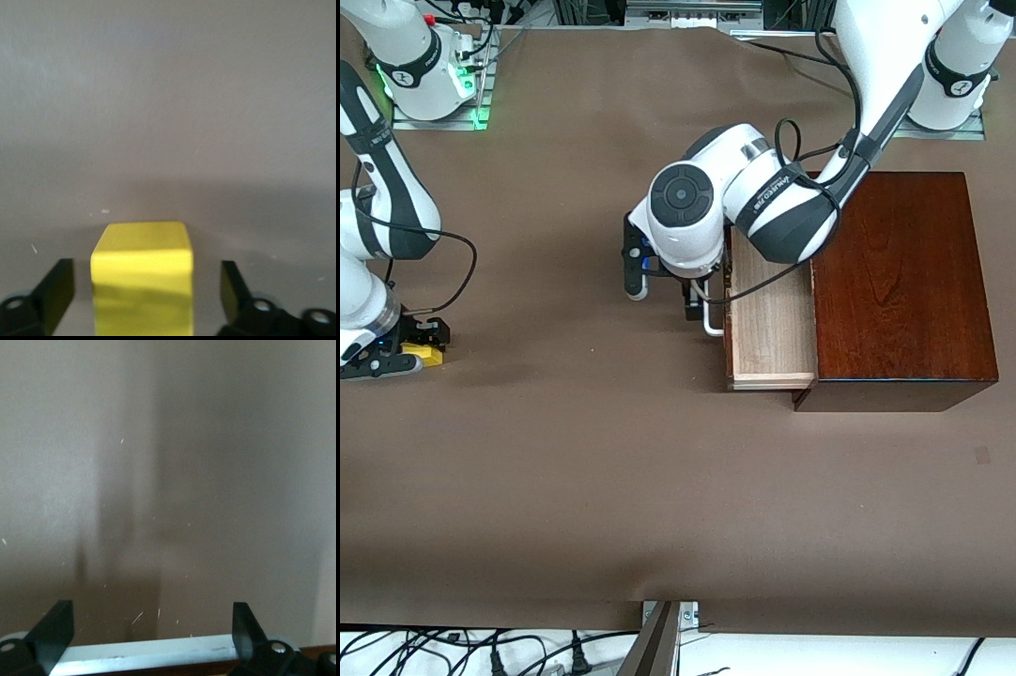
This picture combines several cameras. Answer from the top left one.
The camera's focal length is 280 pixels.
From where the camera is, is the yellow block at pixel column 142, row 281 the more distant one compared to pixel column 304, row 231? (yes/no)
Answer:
no
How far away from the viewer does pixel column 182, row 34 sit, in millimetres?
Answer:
169 mm
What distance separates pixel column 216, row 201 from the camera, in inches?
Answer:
7.1 in
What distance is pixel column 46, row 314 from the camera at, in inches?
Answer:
4.6 in
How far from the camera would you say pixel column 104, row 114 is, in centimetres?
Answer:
17.4 cm
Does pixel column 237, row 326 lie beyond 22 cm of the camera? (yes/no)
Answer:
no
